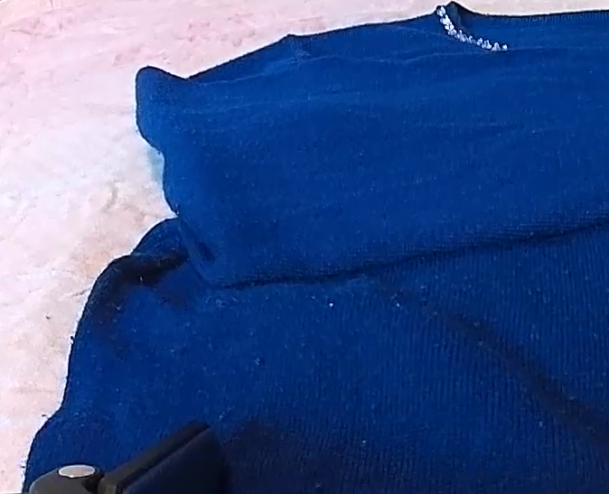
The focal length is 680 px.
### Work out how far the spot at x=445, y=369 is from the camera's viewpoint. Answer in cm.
That's 15.6 cm.

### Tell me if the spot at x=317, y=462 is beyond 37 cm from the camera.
No

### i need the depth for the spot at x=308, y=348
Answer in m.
Somewhere near 0.175 m.

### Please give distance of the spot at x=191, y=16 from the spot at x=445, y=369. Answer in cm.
Around 39.2 cm.

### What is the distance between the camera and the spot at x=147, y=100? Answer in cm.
Maybe 29.7 cm.

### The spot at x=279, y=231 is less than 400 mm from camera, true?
Yes

